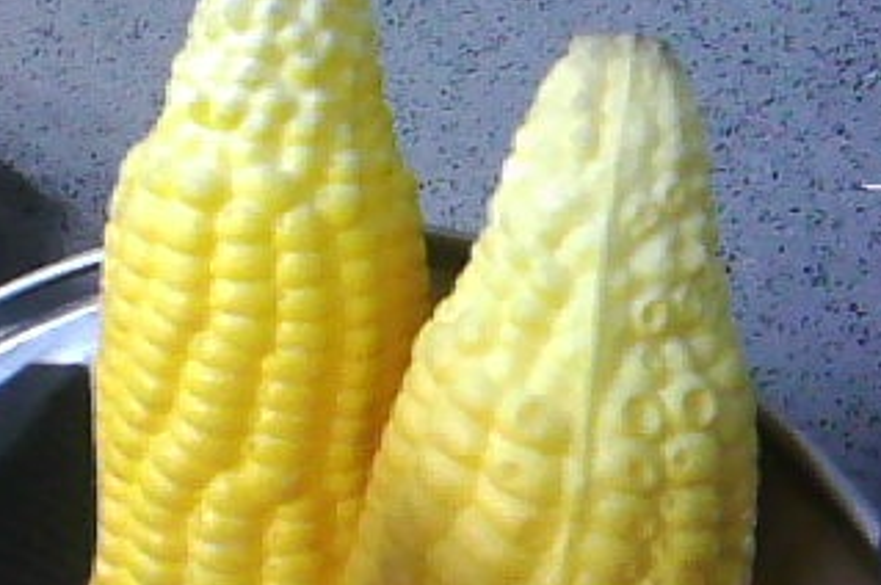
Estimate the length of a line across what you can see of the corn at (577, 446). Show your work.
True size ≈ 4.0 cm
Endpoints: (386, 425), (754, 467)
Apparent size = √((754 − 386)² + (467 − 425)²) = 370 px
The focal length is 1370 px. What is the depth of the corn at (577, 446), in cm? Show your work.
Depth = focal length × true size / apparent size = 1370 × 4.0 / 370 = 14.8 cm
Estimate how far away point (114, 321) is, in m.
0.172
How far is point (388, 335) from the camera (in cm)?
16.9
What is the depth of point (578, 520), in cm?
13.7
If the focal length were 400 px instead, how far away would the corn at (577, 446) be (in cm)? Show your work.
Depth = focal length × true size / apparent size = 400 × 4.0 / 370 = 4.3 cm
